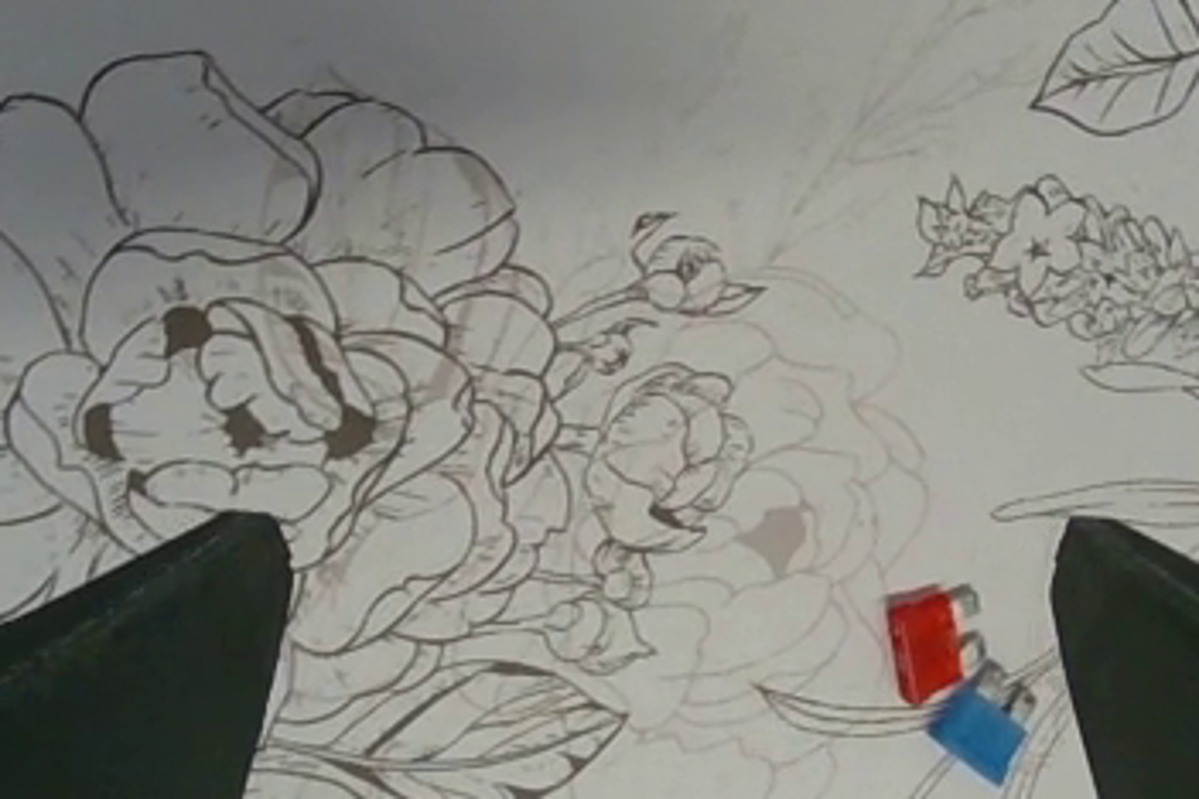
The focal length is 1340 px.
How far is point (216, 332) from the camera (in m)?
0.197
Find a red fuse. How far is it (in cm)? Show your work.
Location: (930, 640)
Opposite edges: (930, 588), (941, 690)
Span in the image = √((941 - 930)² + (690 - 588)²) = 103 px
True span ≈ 2.0 cm
Distance = focal length · true span / span in the image = 1340 · 2.0 / 103 = 26.0 cm
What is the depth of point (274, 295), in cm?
19.9
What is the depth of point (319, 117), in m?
0.197
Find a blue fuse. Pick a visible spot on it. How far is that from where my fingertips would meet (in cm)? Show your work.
Where the fingertips would meet: at (621, 541), depth ≈ 15.0 cm
Blue fuse: at (975, 725), depth ≈ 25.7 cm
Forward = object depth - fingertip depth = 25.7 - 15.0 = 10.7 cm
Right of the fingertips ≈ 6.3 cm
Down from the fingertips ≈ 4.8 cm
Total distance = √(forward² + right² + down²) = √(10.7² + 6.3² + 4.8²) = 13.3 cm
